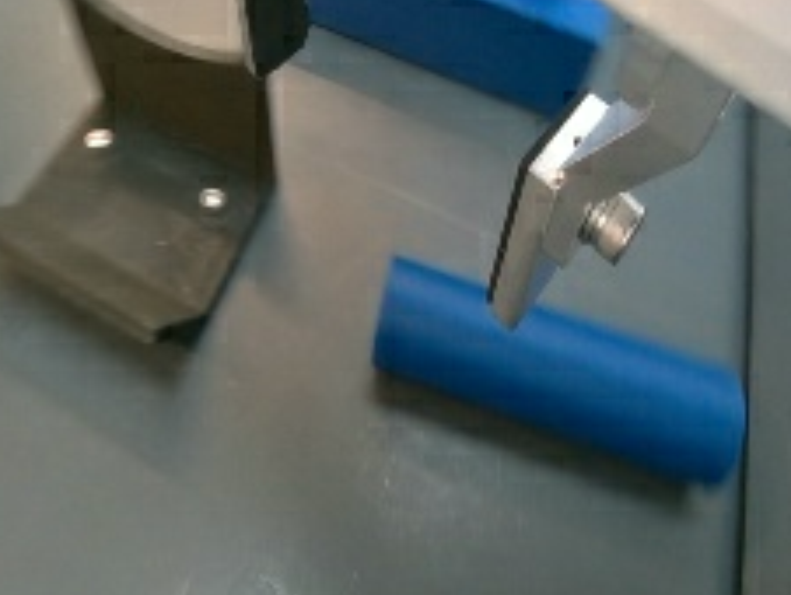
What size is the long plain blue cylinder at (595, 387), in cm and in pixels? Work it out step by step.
Actual size ≈ 14.9 cm
Endpoints: (379, 312), (739, 437)
Size in the image = √((739 − 379)² + (437 − 312)²) = 381 px
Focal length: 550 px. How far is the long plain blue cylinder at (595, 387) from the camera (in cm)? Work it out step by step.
Depth = focal length × actual size ÷ size in the image = 550 × 14.9 ÷ 381 = 21.5 cm
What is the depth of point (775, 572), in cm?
21.3
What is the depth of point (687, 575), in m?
0.23
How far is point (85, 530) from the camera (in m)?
0.23
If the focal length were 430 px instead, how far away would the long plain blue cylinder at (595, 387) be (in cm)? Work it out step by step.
Depth = focal length × actual size ÷ size in the image = 430 × 14.9 ÷ 381 = 16.8 cm
